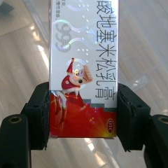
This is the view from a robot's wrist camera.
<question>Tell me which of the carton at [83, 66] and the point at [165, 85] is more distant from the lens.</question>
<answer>The point at [165, 85]</answer>
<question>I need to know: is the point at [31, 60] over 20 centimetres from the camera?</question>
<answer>Yes</answer>
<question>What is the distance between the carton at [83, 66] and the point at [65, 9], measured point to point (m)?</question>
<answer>0.036 metres</answer>
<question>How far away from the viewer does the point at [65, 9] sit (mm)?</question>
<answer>90 millimetres</answer>
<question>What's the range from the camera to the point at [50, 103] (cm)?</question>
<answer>8.9 centimetres</answer>
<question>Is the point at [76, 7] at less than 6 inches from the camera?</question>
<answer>Yes</answer>
